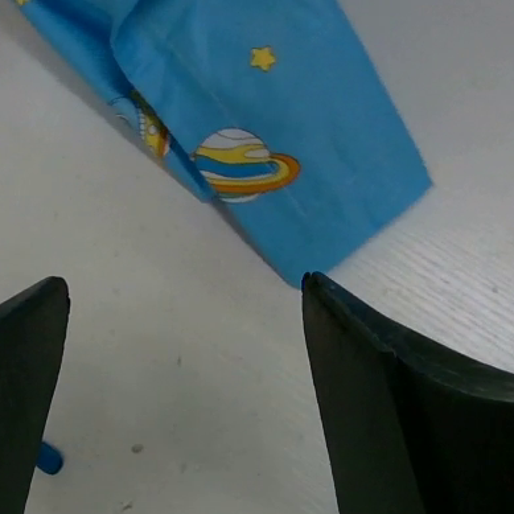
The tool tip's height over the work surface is 0.12 m.
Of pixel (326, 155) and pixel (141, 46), pixel (326, 155) is lower.
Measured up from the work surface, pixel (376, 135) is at 0.02 m.
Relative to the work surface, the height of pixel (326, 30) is 0.04 m.
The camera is 0.26 m above the work surface.
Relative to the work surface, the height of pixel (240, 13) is 0.05 m.
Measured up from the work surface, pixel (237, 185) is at 0.02 m.
